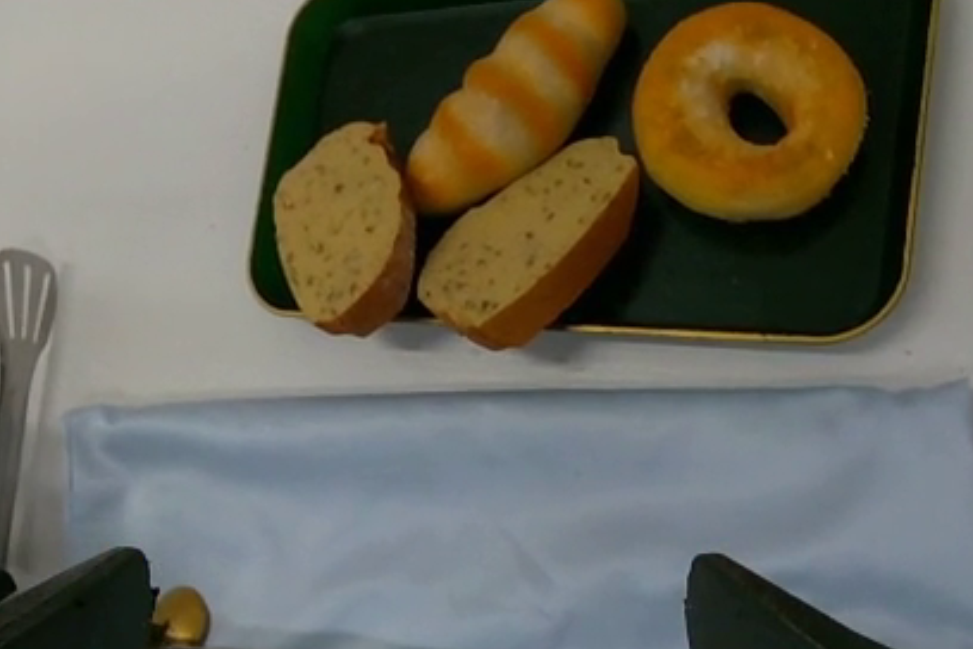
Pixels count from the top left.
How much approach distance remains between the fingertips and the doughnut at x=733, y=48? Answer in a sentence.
Counting only the direction the gripper points, the doughnut at x=733, y=48 is ahead of the jaw tips by 28.9 cm.
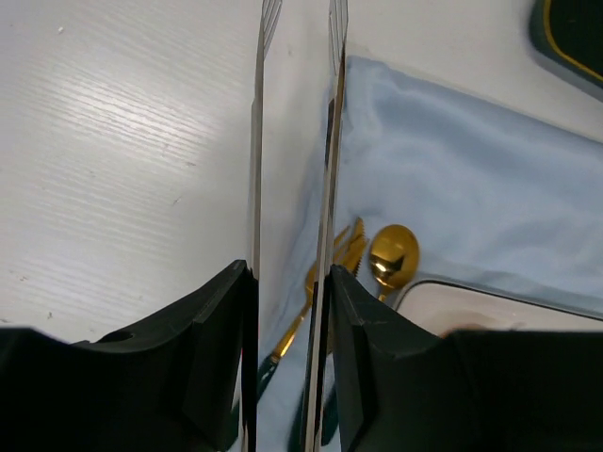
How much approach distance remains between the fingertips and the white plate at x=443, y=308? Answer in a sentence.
Counting only the direction the gripper points, the white plate at x=443, y=308 is ahead of the jaw tips by 4.5 cm.
